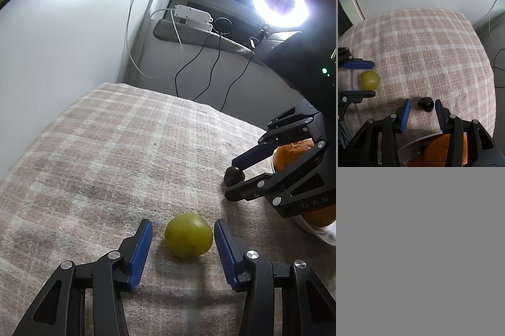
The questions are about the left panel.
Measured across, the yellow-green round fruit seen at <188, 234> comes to 1.3 inches.
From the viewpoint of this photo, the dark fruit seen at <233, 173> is 7.1 inches away.
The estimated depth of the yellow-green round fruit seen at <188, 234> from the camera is 4.1 inches.
